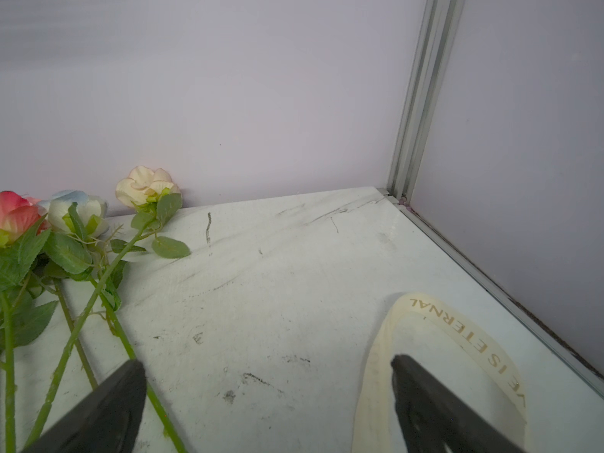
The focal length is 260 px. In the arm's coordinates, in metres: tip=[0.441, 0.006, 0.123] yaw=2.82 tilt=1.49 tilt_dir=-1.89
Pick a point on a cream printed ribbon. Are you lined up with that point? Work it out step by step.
Cream printed ribbon: pixel (372, 443)
Spot straight below the gripper: below the image
Offset right in the image ≈ 0.065 m
Offset up in the image ≈ 0.016 m
Image right, in the arm's axes = (cos(yaw), sin(yaw)) = (cos(2.82), sin(2.82)) = (-0.949, 0.316)
Image up, in the arm's axes = (-sin(yaw), cos(yaw)) = (-0.316, -0.949)
Move = offset right · image right + offset up · image up = 0.065 · (-0.949, 0.316) + 0.016 · (-0.316, -0.949) = (-0.067, 0.005) m
New position = tip + move = (0.441, 0.006) + (-0.067, 0.005) = (0.374, 0.011) m
Distance to move = √((-0.067)² + 0.005²) = 0.067 m
Lined up (within 0.02 m)? 0.067 ≥ 0.02, so no
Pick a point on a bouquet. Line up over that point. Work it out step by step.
Bouquet: pixel (1, 252)
Spot straight below the gripper: below the image
Offset right in the image ≈ -0.268 m
Offset up in the image ≈ 0.160 m
Image right, in the arm's axes = (cos(yaw), sin(yaw)) = (cos(2.82), sin(2.82)) = (-0.949, 0.316)
Image up, in the arm's axes = (-sin(yaw), cos(yaw)) = (-0.316, -0.949)
Move = offset right · image right + offset up · image up = -0.268 · (-0.949, 0.316) + 0.160 · (-0.316, -0.949) = (0.204, -0.237) m
New position = tip + move = (0.441, 0.006) + (0.204, -0.237) = (0.645, -0.231) m
Distance to move = √(0.204² + (-0.237)²) = 0.313 m
Lined up already (within 0.02 m)? 0.313 ≥ 0.02, so no
